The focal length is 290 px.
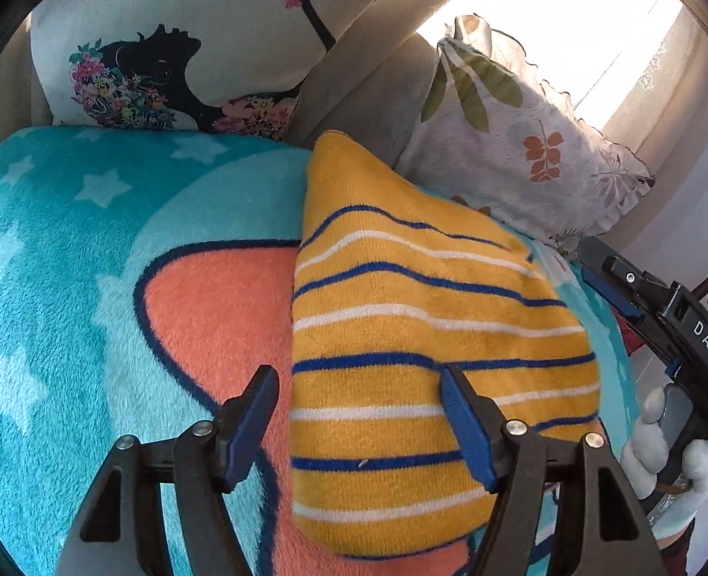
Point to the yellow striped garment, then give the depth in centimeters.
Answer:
[423,335], 12.4 centimeters

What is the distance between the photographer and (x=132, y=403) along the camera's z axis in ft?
0.352

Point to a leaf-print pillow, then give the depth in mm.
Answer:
[526,132], 257 mm

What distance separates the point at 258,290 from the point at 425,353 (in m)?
0.112

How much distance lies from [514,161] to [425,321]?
0.293 m

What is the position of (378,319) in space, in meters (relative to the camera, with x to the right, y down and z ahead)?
(0.010, 0.013, 0.121)

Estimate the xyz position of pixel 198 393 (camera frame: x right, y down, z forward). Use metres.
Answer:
(-0.082, 0.054, 0.128)

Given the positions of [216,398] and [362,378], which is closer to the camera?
[362,378]

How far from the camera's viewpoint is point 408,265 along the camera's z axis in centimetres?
14.2

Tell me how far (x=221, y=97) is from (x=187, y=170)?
2.98 inches

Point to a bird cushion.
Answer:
(174, 71)

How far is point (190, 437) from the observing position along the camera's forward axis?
0.064 m

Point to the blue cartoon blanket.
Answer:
(80, 240)

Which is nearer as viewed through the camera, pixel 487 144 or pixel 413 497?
pixel 413 497

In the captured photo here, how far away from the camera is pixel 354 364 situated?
4.45 inches

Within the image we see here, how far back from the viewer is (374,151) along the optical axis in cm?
35.7

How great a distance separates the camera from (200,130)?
23.7 centimetres

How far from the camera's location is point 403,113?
0.298 meters

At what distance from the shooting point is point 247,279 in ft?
0.587

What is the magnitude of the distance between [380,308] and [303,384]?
4.6 centimetres

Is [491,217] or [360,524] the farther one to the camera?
[491,217]
